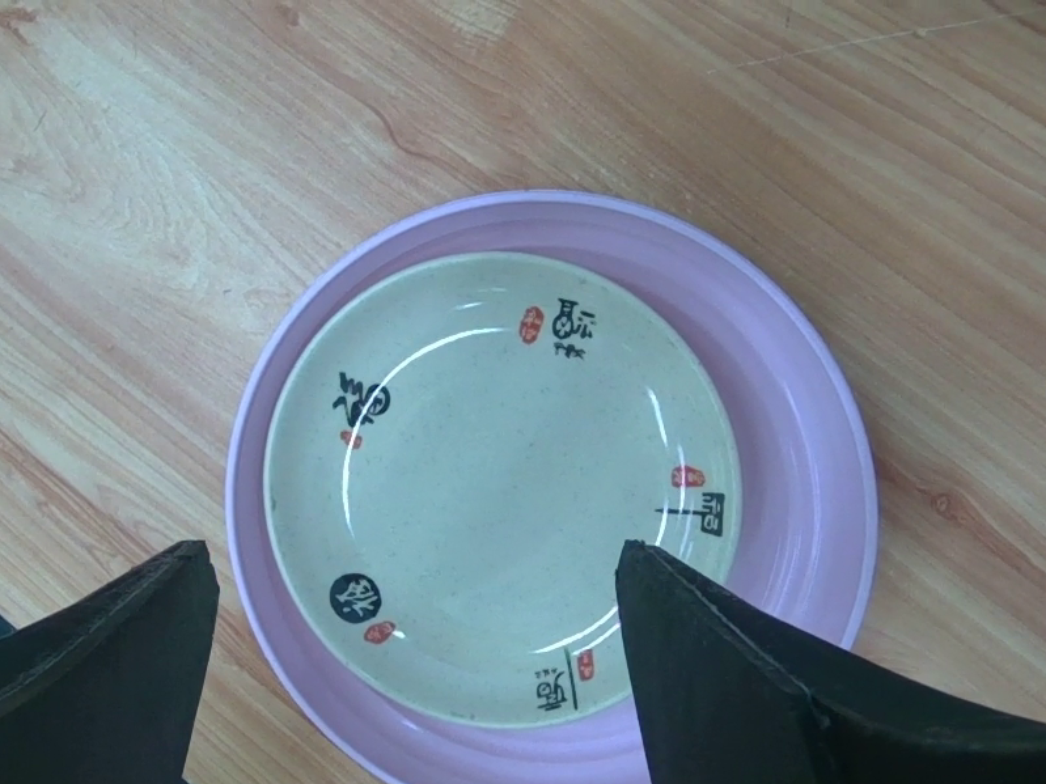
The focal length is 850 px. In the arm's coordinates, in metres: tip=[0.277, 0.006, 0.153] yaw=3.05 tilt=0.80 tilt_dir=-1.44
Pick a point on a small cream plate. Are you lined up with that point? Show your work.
Small cream plate: pixel (494, 453)
Spot straight below the gripper: (506, 476)
Error right in the image ≈ -0.004 m
Error up in the image ≈ 0.008 m
Image right, in the arm's axes = (cos(yaw), sin(yaw)) = (cos(3.05), sin(3.05)) = (-0.996, 0.091)
Image up, in the arm's axes = (-sin(yaw), cos(yaw)) = (-0.091, -0.996)
Move = error right × image right + error up × image up = -0.004 × (-0.996, 0.091) + 0.008 × (-0.091, -0.996) = (0.003, -0.008) m
New position = tip + move = (0.277, 0.006) + (0.003, -0.008) = (0.280, -0.002) m
Length of the move = √(0.003² + (-0.008)²) = 0.009 m
Lined up (within 0.02 m)? 0.009 < 0.02, so yes
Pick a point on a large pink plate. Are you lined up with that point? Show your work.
Large pink plate: pixel (820, 571)
Spot straight below the gripper: (506, 476)
Error right in the image ≈ 0.095 m
Error up in the image ≈ -0.024 m
Image right, in the arm's axes = (cos(yaw), sin(yaw)) = (cos(3.05), sin(3.05)) = (-0.996, 0.091)
Image up, in the arm's axes = (-sin(yaw), cos(yaw)) = (-0.091, -0.996)
Move = error right × image right + error up × image up = 0.095 × (-0.996, 0.091) + (-0.024) × (-0.091, -0.996) = (-0.092, 0.033) m
New position = tip + move = (0.277, 0.006) + (-0.092, 0.033) = (0.185, 0.039) m
Length of the move = √((-0.092)² + 0.033²) = 0.098 m
Lined up (within 0.02 m)? 0.098 ≥ 0.02, so no
